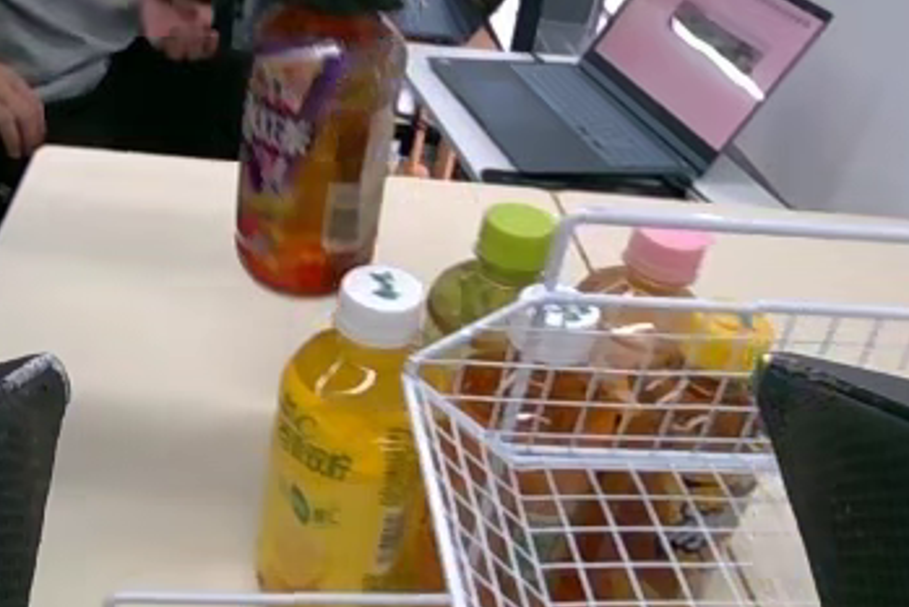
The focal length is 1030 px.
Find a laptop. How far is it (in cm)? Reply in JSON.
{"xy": [634, 115], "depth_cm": 123.3}
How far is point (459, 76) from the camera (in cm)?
129.4
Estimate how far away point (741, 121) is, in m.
1.104
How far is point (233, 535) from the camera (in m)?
0.443
